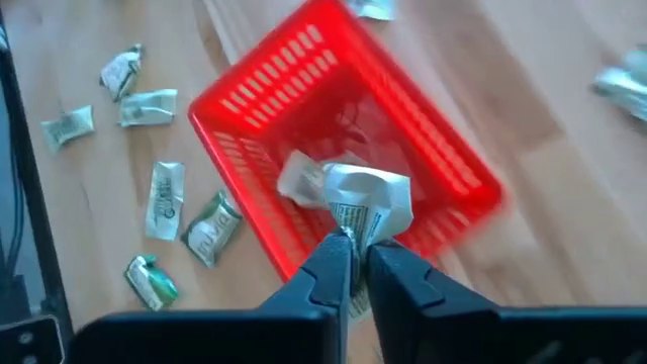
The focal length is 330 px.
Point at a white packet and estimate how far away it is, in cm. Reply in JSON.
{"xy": [149, 106], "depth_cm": 28.1}
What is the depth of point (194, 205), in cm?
26.1
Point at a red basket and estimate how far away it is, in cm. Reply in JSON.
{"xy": [317, 96], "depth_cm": 23.8}
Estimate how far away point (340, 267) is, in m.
0.077
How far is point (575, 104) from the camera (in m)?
0.193
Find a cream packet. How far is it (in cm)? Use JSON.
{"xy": [165, 198], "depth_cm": 26.7}
